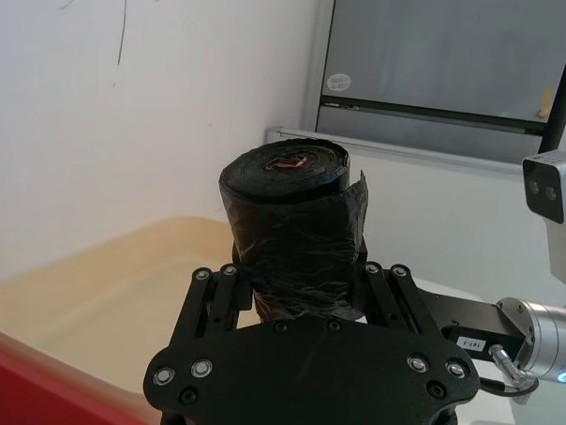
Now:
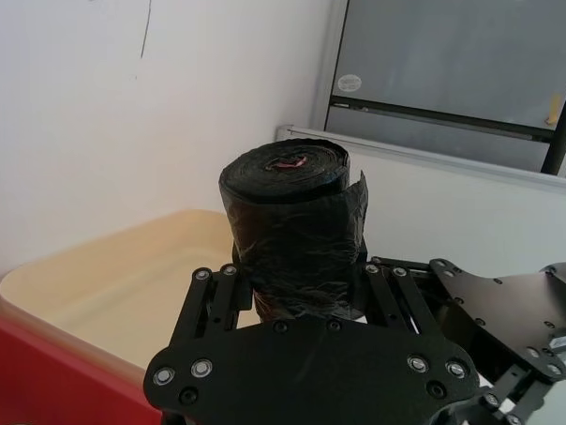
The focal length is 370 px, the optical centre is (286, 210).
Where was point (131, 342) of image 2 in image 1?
[120, 357]
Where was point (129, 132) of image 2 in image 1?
[111, 139]
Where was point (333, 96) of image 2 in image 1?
[323, 95]
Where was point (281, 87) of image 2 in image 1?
[270, 89]
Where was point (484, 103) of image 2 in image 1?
[476, 98]
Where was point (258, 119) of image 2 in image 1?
[247, 122]
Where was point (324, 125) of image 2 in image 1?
[315, 125]
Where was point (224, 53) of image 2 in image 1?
[208, 55]
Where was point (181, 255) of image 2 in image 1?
[172, 264]
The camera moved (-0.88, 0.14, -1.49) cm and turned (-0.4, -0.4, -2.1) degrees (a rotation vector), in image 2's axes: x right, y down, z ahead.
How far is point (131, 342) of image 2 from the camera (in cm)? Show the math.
Match in image 1: (120, 357)
Lens distortion: small
With the camera's turn undone = (120, 357) rotated by (0.4, 0.4, 2.1) degrees = (118, 347)
Disparity in x = 118 − 131 = -13 px
Pixels from centre = 118 − 286 = -168 px
Depth = (focal length × move right − pixels from centre × move ahead) / disparity = (370 × (-0.88) − (-168) × (-1.49)) / (-13) = (-325.6 − 250.32) / (-13) = -575.92 / (-13) = 44.3 cm
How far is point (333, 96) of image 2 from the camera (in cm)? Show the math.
Match in image 1: (323, 95)
Lens distortion: small
With the camera's turn undone = (323, 95) rotated by (0.4, 0.4, 2.1) degrees = (330, 94)
Disparity in x = 330 − 333 = -3 px, too small to triangulate
Depth by eye ≈ 107.1 cm
